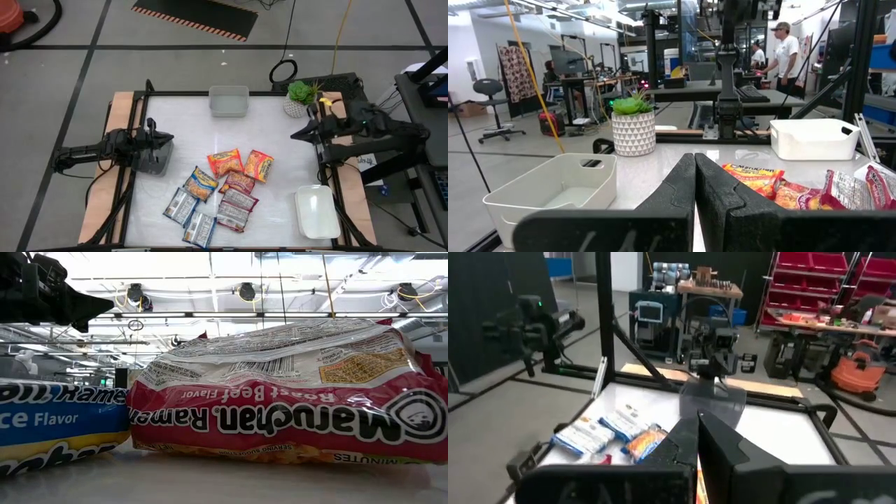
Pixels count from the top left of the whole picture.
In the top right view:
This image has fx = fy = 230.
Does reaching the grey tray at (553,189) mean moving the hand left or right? Left, I think.
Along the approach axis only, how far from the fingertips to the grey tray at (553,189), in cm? I'd say 29.4 cm.
